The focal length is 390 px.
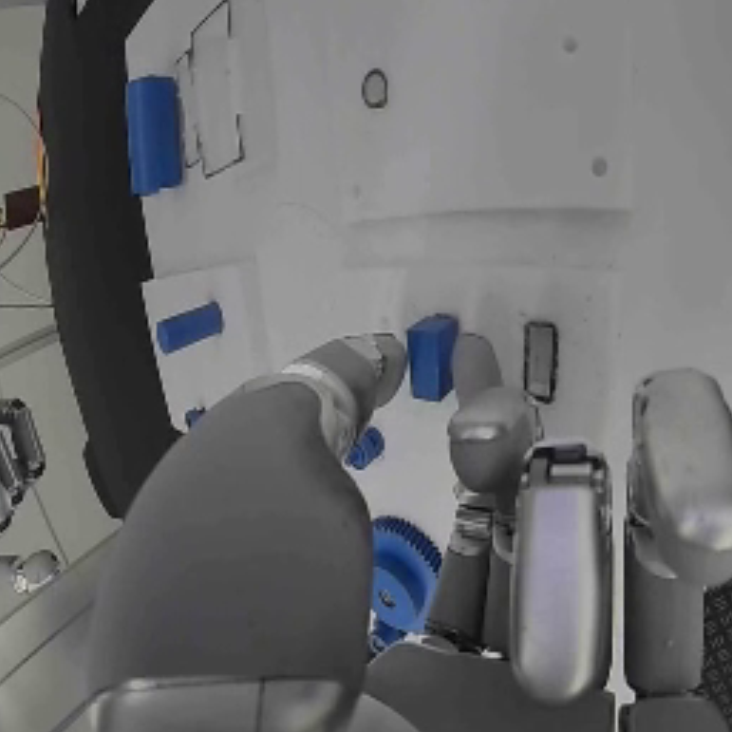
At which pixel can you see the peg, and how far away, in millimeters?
(431,351), 129 millimeters

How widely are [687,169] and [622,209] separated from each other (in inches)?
0.89

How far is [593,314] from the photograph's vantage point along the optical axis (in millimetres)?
107

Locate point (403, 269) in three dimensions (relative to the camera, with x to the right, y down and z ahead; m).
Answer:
(0.014, -0.030, 0.148)

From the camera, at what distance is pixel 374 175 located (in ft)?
0.474

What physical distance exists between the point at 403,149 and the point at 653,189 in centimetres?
8.4

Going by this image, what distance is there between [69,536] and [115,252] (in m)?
1.953

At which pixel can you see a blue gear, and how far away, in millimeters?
(400, 573), 178 millimeters

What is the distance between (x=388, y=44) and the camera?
127mm

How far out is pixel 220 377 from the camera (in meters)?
0.243

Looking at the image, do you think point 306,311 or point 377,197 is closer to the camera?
point 377,197

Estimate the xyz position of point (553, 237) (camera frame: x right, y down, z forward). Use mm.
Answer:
(59, -35, 115)

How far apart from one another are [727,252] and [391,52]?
0.123 m

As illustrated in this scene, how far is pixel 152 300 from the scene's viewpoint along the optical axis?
28.9cm

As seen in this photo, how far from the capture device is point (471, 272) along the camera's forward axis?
13.1cm

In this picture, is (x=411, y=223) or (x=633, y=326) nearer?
(x=633, y=326)

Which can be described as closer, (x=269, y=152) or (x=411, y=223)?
(x=411, y=223)

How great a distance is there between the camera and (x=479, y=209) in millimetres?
122

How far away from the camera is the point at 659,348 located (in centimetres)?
10.0
